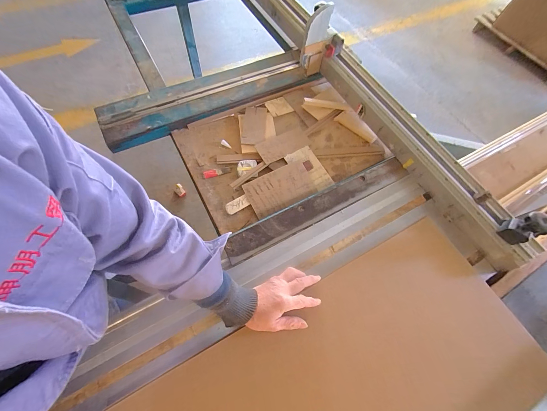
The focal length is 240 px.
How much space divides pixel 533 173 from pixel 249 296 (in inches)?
38.28

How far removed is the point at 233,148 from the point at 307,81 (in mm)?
352

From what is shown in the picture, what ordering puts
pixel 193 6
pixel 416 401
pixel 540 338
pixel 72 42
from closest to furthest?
pixel 416 401 → pixel 540 338 → pixel 72 42 → pixel 193 6

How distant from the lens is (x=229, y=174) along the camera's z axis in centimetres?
66.0

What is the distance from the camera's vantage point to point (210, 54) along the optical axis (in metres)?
2.311

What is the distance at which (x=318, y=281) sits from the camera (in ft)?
1.652

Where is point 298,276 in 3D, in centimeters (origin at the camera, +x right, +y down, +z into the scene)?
(5.0, 14.4, 49.3)

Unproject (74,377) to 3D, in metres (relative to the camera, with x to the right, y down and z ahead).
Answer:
(-0.334, 0.290, 0.412)

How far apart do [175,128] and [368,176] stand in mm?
543

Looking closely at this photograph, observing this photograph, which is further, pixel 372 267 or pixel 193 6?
pixel 193 6

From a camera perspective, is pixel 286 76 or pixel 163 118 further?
pixel 286 76

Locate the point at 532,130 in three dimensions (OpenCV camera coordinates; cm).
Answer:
(89.7, -26.0, 84.6)

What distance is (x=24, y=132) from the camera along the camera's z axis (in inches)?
6.49

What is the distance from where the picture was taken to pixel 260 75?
78.2 cm

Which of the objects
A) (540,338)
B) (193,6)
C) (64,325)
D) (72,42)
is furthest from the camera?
(193,6)

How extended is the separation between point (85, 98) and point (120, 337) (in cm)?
183.4

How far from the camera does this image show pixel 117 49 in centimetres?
178.3

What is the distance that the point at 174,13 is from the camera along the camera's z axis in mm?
1708

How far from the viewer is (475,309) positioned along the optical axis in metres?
0.497

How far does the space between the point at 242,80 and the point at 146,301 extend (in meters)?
0.659

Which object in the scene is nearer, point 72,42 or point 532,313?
point 532,313

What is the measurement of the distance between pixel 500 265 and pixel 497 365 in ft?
0.665

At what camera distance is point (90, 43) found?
5.679ft
